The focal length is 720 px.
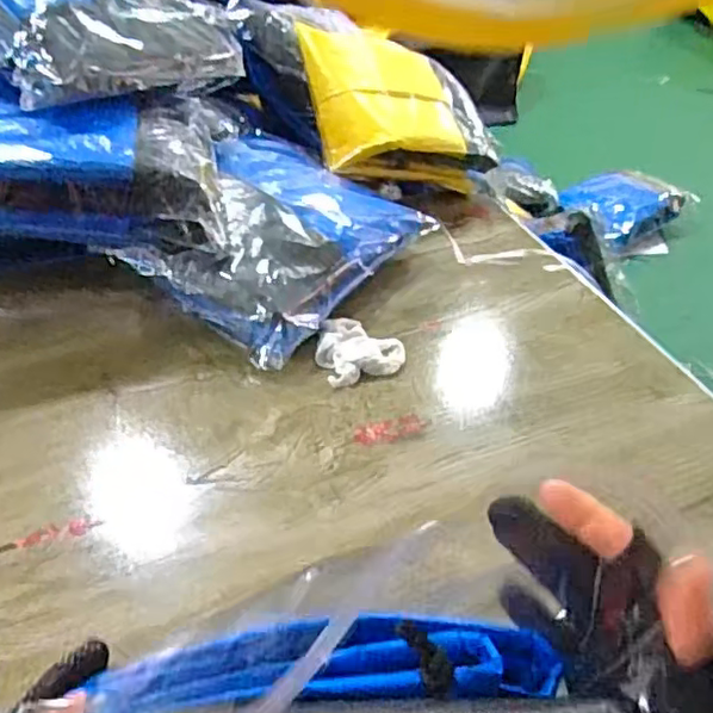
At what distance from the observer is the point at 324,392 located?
2.321ft

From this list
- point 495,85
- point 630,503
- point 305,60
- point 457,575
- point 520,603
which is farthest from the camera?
point 495,85

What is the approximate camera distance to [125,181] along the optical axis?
68.9cm

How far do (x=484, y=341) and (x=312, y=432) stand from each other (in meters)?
0.230

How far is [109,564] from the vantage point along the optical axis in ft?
1.821

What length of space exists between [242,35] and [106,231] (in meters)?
0.445

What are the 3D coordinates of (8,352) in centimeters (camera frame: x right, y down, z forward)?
(-35.0, -0.4, 72.4)

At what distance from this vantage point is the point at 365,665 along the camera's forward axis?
0.292m

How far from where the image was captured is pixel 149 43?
2.493 feet

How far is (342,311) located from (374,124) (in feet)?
0.850

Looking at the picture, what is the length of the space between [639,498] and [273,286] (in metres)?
0.396

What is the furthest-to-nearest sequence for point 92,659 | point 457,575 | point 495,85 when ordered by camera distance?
point 495,85 → point 457,575 → point 92,659

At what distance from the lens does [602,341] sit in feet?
2.622

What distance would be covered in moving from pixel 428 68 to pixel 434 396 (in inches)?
21.65

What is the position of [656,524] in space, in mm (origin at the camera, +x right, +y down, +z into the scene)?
(267, 149, 641)

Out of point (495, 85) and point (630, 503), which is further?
point (495, 85)

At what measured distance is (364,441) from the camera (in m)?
0.667

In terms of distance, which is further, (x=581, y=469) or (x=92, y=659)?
(x=581, y=469)

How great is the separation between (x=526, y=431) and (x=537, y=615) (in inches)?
13.96

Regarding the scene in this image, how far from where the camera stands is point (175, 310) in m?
0.782

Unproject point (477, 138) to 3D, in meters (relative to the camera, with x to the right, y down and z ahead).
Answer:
(0.170, -0.306, 1.012)

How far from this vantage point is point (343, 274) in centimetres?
79.0

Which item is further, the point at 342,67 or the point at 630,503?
the point at 342,67
